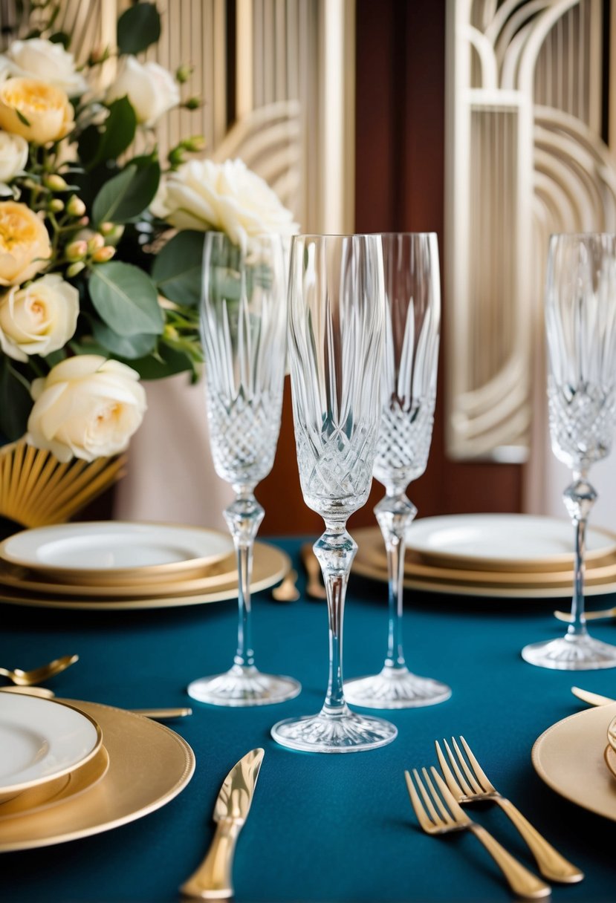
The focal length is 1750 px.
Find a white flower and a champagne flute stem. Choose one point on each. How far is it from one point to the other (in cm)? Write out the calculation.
White flower: pixel (222, 201), depth ≈ 107.7 cm
Champagne flute stem: pixel (335, 588), depth ≈ 87.3 cm
Offset in the image plane ≈ 23.2 cm
Depth offset = 107.7 - 87.3 = 20.4 cm
Total distance = √(offset in the image plane² + depth offset²) = √(23.2² + 20.4²) = 30.9 cm
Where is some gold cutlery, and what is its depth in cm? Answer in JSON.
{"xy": [483, 789], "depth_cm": 77.9}
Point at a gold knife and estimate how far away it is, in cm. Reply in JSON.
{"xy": [227, 830], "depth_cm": 73.6}
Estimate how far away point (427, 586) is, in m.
1.130
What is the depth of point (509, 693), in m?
0.937
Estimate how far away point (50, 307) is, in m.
0.986
